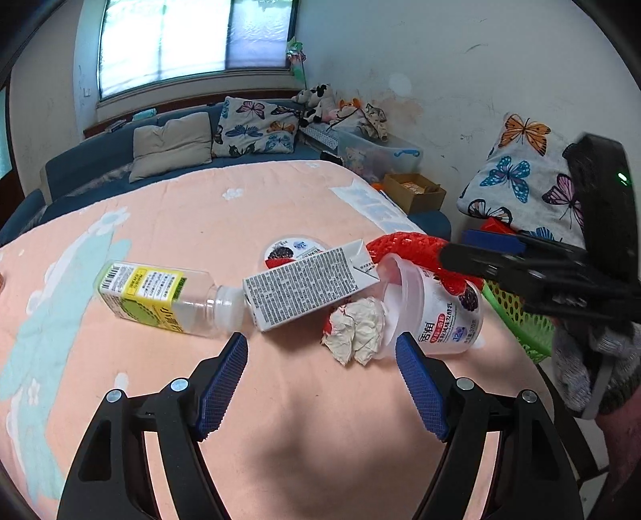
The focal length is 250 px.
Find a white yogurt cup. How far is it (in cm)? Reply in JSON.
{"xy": [436, 312], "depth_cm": 17.0}
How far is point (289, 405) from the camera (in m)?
0.18
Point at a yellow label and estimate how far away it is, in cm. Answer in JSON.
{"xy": [160, 298], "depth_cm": 17.4}
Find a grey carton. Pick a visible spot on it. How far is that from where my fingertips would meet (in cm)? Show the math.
Where the fingertips would meet: at (319, 336), depth: about 13.1 cm
Grey carton: at (304, 286), depth: about 18.4 cm
Forward = object depth - fingertip depth = 18.4 - 13.1 = 5.3 cm
Right of the fingertips: about -1.1 cm
Down from the fingertips: about -2.4 cm
Straight-line distance = sqrt(forward^2 + right^2 + down^2) = sqrt(5.3^2 + (-1.1)^2 + (-2.4)^2) = 5.9 cm
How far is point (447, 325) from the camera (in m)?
0.17
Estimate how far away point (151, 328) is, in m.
0.21
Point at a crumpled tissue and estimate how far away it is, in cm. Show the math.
Pixel: (356, 329)
Edges: (343, 365), (366, 299)
Size in pixels = sqrt((366 - 343)^2 + (365 - 299)^2) = 70 px
Actual size: about 5.9 cm
Depth = focal length * actual size / size in pixels = 250 * 5.9 / 70 = 21.1 cm
